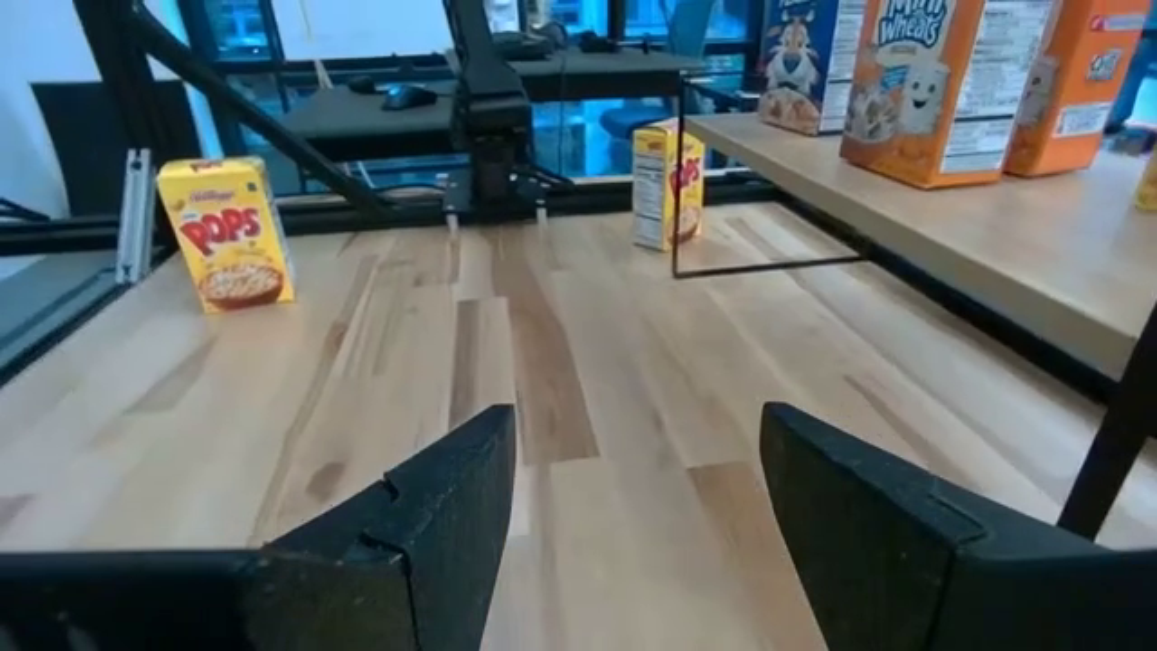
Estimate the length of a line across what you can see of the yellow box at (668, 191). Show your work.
Real size ≈ 12.6 cm
Endpoints: (668, 120), (668, 246)
Size in the image = 246 - 120 = 126 px
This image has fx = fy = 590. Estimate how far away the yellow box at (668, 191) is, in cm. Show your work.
Depth = focal length * real size / size in the image = 590 * 12.6 / 126 = 59.0 cm
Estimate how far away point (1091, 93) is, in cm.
27.6
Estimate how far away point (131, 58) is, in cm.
58.1
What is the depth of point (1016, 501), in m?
0.301
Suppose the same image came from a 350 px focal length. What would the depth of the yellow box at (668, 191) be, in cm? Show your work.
Depth = focal length * real size / size in the image = 350 * 12.6 / 126 = 35.0 cm
